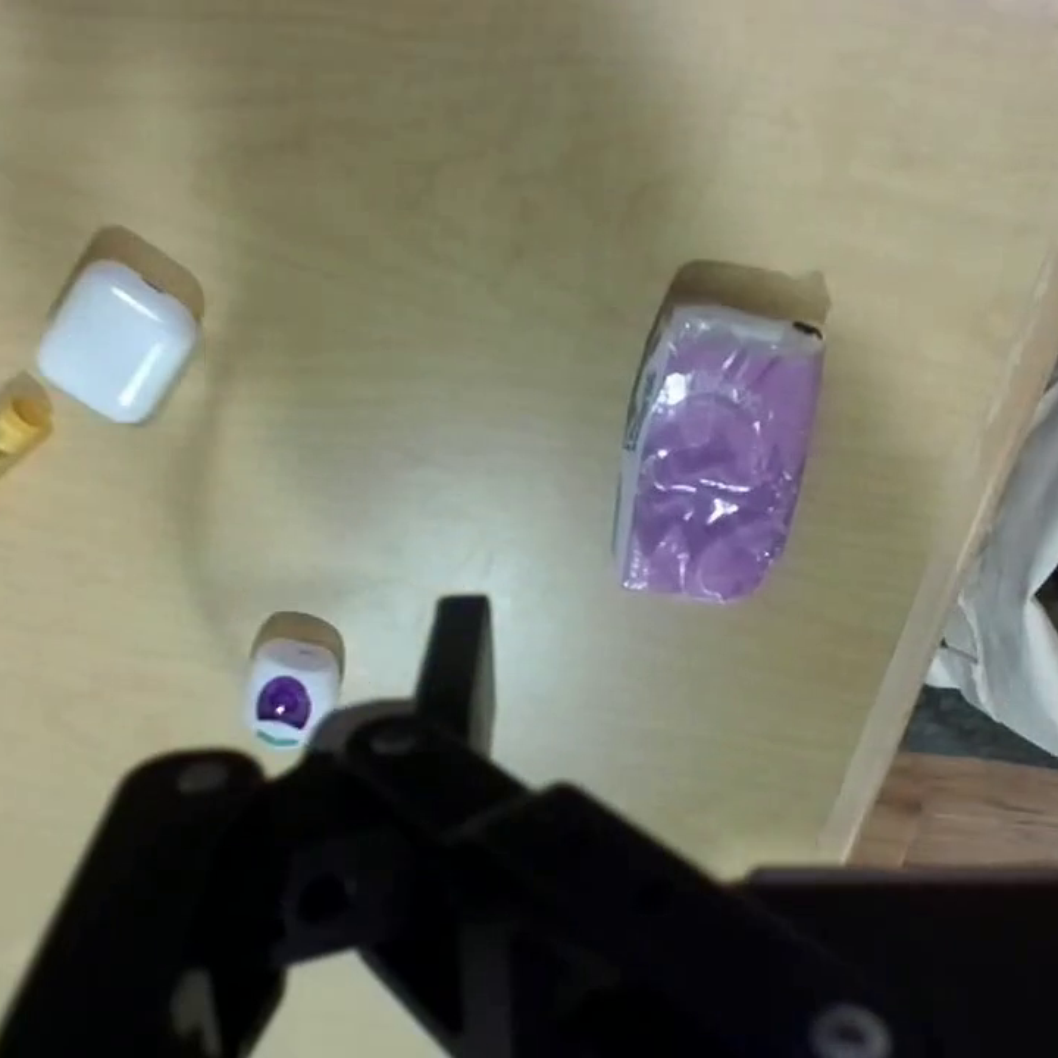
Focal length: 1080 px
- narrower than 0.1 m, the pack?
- Yes.
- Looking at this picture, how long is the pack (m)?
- Physically, the pack is about 0.114 m in length.
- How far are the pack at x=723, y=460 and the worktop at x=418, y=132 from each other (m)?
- distance from the pack to the worktop is roughly 0.157 m
